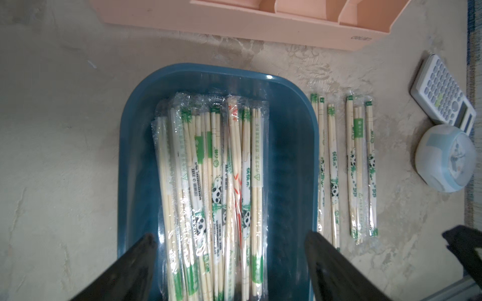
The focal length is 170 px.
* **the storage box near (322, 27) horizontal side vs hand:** Right.
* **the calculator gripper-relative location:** Right by 12.6 in, then up by 1.8 in, then forward by 8.8 in.
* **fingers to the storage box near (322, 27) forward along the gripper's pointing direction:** 6.0 in.
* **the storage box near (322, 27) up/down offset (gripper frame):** Up by 4.5 in.
